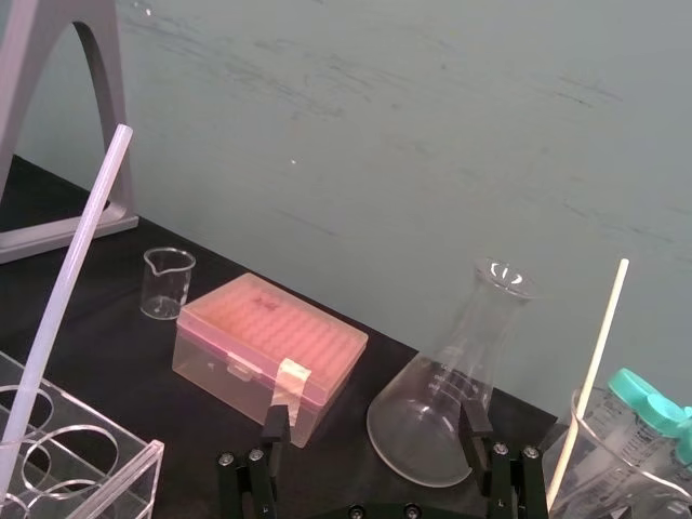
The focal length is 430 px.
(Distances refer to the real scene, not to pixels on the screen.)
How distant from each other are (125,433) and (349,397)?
0.176 m

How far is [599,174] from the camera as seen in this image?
1.842 feet

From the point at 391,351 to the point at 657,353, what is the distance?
17.71 inches

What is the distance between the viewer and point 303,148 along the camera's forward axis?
681 mm

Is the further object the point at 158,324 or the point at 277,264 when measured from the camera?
the point at 277,264

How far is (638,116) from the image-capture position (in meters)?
0.528

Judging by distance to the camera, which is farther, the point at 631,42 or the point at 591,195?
the point at 591,195

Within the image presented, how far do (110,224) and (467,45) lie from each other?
49.0 centimetres

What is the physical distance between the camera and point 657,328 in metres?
0.600

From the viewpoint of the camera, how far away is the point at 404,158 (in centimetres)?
63.5

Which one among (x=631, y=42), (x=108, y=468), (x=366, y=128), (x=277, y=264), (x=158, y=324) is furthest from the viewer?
(x=277, y=264)

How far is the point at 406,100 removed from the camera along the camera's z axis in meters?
0.608

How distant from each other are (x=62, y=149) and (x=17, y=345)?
2.322 feet

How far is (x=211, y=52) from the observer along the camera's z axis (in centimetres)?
67.8

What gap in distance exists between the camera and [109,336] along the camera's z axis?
31.9 centimetres

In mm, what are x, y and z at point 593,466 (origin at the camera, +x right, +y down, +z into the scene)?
(145, 119, 251)

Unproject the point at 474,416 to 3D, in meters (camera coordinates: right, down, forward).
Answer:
(0.048, 0.058, 0.165)

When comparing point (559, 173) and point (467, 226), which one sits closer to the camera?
point (559, 173)

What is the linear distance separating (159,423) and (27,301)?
154 millimetres

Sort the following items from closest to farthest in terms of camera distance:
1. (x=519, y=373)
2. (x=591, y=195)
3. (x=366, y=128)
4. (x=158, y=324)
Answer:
(x=158, y=324)
(x=591, y=195)
(x=366, y=128)
(x=519, y=373)

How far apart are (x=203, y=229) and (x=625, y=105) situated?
685 mm

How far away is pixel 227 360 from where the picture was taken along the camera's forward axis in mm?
278

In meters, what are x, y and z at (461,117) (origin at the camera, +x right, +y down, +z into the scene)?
(0.155, -0.208, 0.592)
